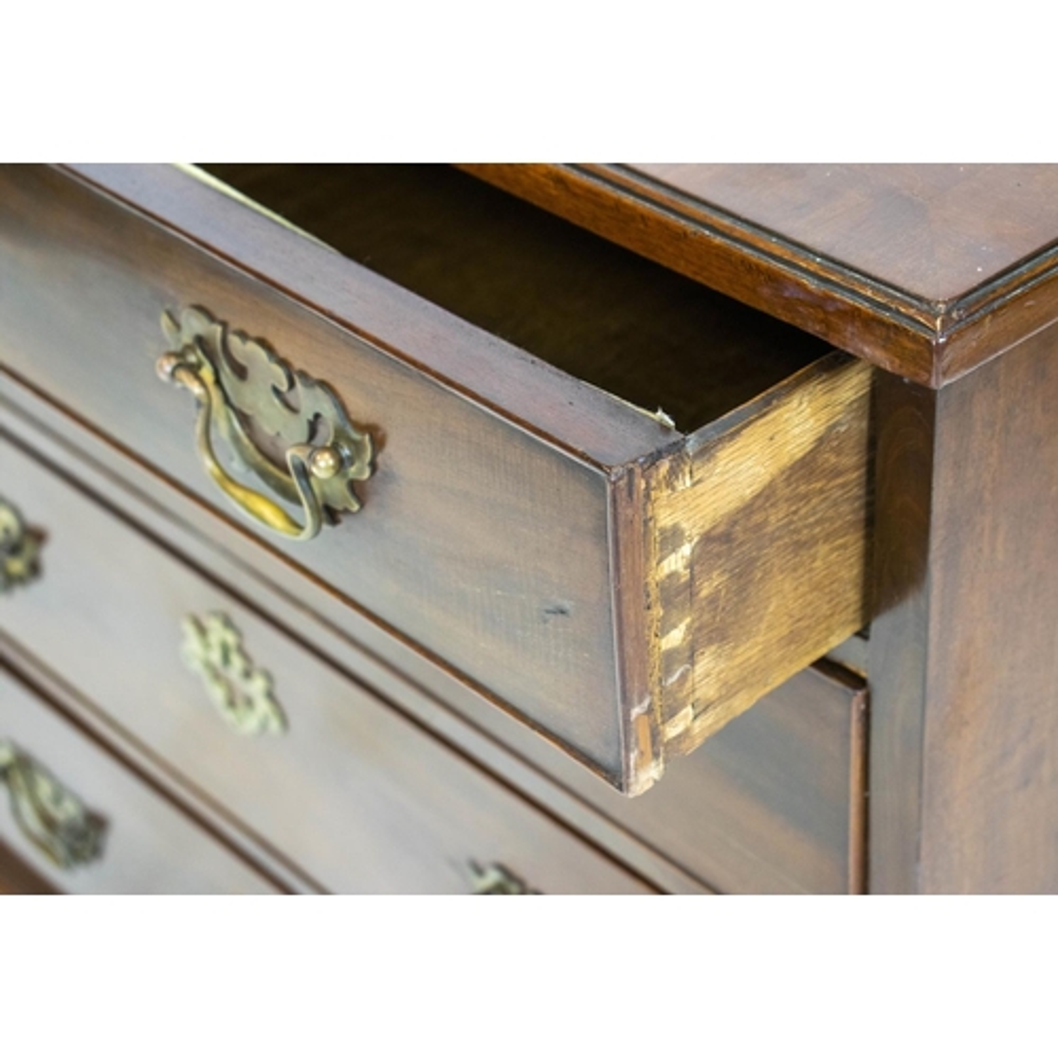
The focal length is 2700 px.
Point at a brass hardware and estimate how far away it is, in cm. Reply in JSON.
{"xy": [269, 417], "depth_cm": 99.3}
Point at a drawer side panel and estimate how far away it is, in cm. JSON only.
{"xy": [760, 549], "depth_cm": 91.8}
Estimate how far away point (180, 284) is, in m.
1.003
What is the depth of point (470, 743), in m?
1.201
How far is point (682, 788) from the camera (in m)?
1.108
